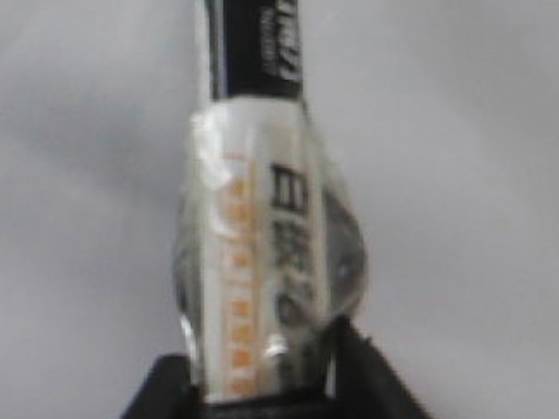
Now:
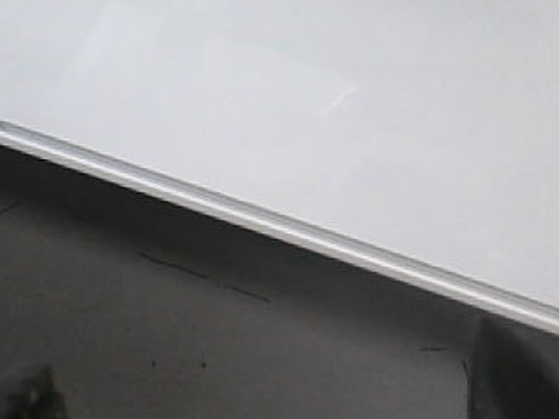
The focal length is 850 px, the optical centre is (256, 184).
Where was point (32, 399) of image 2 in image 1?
on the gripper
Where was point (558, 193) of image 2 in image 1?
out of view
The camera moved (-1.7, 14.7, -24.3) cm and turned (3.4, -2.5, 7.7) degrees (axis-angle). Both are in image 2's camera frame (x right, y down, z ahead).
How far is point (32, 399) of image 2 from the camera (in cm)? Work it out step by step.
Match in image 1: it moves with the camera, so can't triangulate
Depth ~ 9.8 cm
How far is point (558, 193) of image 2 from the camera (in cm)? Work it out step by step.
Match in image 1: out of view, so can't triangulate
Depth ~ 45.5 cm
